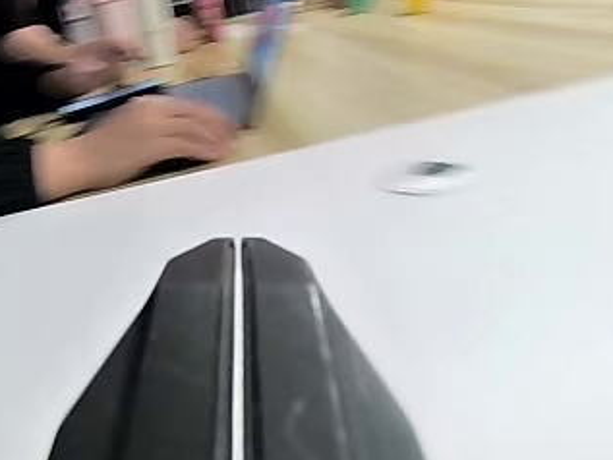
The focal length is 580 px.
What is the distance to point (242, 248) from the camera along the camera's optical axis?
8.5 centimetres

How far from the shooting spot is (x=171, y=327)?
0.224 ft

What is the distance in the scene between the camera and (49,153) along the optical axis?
0.46 metres

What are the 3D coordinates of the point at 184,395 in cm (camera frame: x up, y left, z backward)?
(-1.8, 1.3, -6.2)

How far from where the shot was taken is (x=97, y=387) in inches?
2.43

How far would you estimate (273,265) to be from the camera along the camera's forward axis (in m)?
0.08

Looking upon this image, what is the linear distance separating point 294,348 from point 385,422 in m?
0.01

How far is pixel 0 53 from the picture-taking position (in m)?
0.83

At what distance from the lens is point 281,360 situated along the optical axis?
0.07m

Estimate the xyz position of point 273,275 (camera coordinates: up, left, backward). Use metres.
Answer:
(-0.006, 0.004, -0.077)

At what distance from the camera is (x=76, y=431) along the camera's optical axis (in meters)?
0.06

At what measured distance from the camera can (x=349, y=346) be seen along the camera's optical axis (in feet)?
0.23

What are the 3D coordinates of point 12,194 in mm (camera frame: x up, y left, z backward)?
(27, 230, -430)
